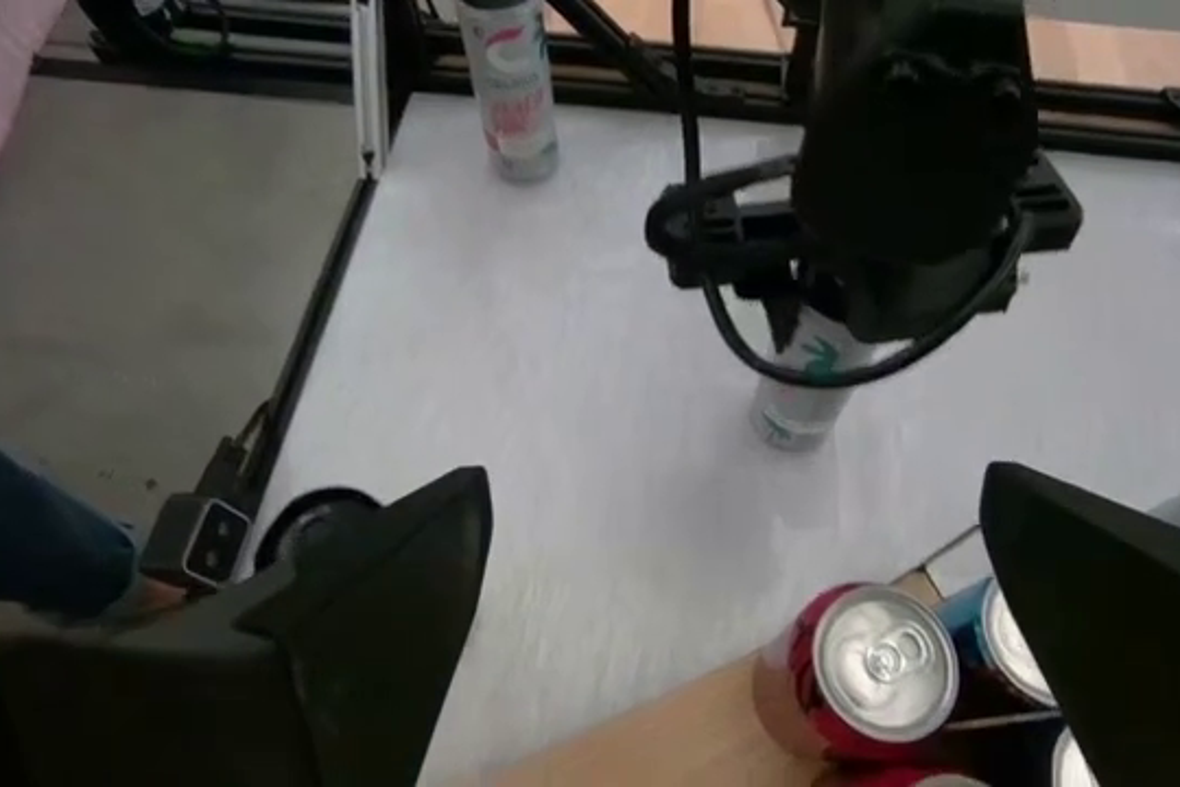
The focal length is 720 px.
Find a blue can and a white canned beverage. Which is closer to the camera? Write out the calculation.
Blue can: pixel (1004, 689), depth ≈ 25.7 cm
White canned beverage: pixel (508, 51), depth ≈ 47.9 cm
Comparison: 25.7 < 47.9
Closer: blue can
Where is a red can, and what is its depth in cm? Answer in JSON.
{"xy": [857, 667], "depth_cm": 26.3}
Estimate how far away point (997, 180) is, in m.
0.189
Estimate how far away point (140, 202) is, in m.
1.612
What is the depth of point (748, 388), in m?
0.506
